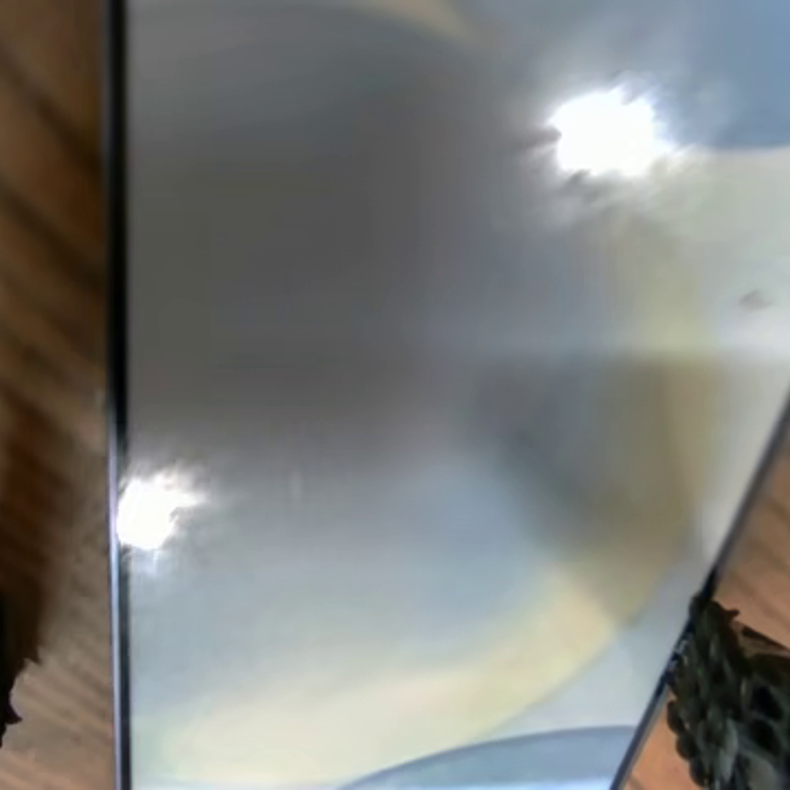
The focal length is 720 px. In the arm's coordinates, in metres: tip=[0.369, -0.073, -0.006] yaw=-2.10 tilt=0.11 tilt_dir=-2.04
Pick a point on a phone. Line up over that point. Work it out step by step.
Phone: pixel (494, 216)
Going straight down, the gripper lands at: (342, 620)
Gap right in the image ≈ 0.016 m
Gap up in the image ≈ 0.057 m
Image right, in the arm's axes = (cos(yaw), sin(yaw)) = (cos(-2.10), sin(-2.10)) = (-0.505, -0.863)
Image up, in the arm's axes = (-sin(yaw), cos(yaw)) = (0.863, -0.505)
Move = gap right · image right + gap up · image up = 0.016 · (-0.505, -0.863) + 0.057 · (0.863, -0.505) = (0.041, -0.043) m
Target = tip + move = (0.369, -0.073) + (0.041, -0.043) = (0.410, -0.116) m
Length of the move = √(0.041² + (-0.043)²) = 0.059 m
Already lined up (within 0.02 m)? 0.059 ≥ 0.02, so no
